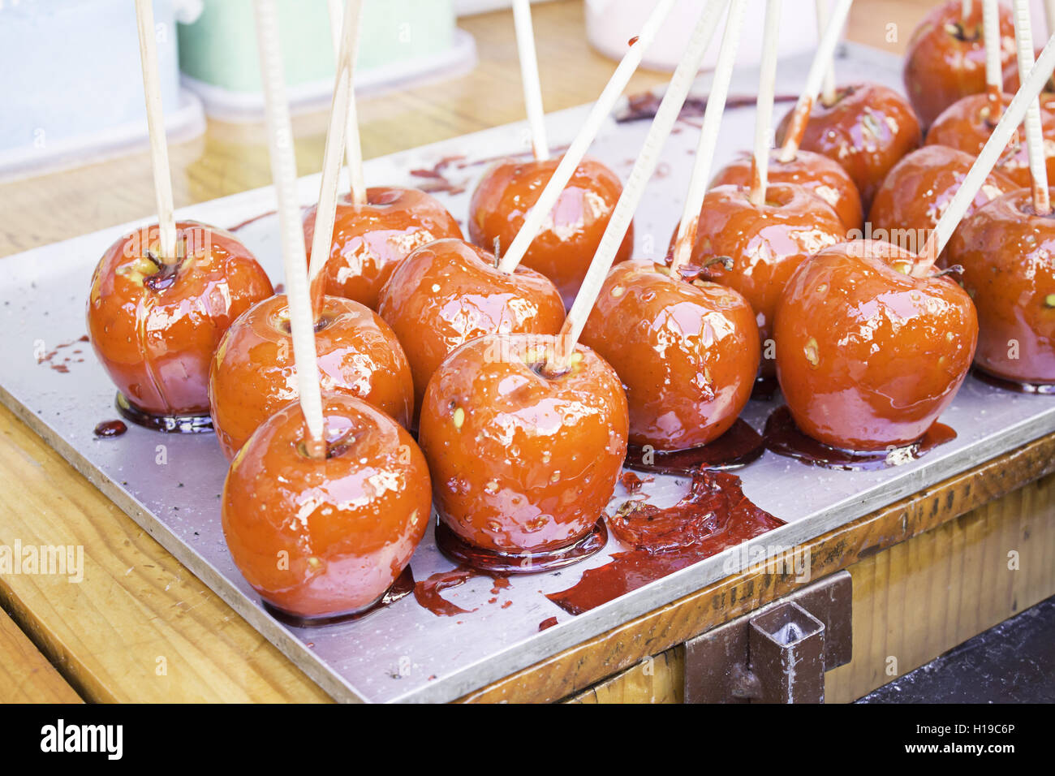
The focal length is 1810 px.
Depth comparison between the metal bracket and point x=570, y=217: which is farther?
point x=570, y=217
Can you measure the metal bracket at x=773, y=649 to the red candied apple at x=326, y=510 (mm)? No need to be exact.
167mm
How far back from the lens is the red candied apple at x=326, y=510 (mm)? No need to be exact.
570mm
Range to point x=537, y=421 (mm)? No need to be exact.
591mm
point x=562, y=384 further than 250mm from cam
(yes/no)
yes
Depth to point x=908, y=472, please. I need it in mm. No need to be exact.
666mm
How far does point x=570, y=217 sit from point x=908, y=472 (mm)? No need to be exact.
176mm
